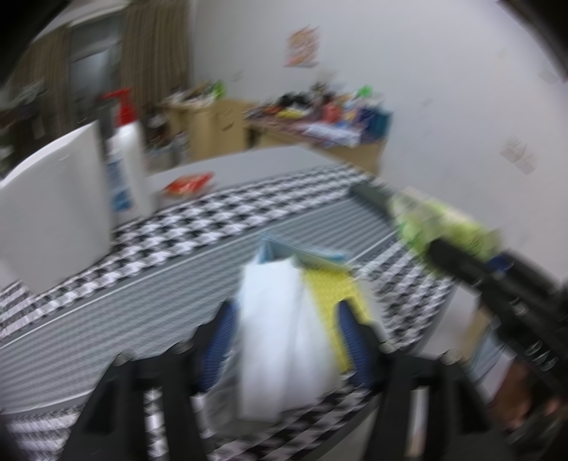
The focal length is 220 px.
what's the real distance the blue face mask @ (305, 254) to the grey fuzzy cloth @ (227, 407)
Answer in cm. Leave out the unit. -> 14.8
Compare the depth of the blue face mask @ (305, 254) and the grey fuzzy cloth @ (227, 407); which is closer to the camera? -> grey fuzzy cloth
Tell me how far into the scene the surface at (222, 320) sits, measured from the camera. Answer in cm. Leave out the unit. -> 9.5
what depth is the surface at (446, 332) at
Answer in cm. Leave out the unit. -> 18.9
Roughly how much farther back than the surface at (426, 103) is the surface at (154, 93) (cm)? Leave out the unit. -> 155.6
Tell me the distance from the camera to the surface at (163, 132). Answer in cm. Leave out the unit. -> 225.8
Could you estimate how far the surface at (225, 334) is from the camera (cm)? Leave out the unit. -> 9.4
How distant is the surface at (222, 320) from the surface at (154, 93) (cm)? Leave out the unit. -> 377.0
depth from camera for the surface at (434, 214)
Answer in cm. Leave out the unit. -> 11.1
